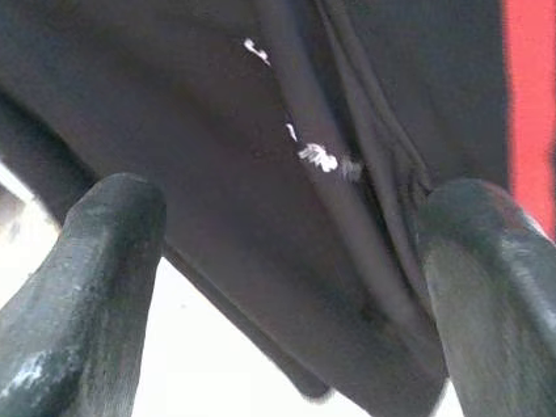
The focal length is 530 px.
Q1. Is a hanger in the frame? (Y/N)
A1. N.

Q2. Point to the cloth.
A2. x=357, y=26

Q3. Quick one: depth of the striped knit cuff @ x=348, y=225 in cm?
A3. Not found.

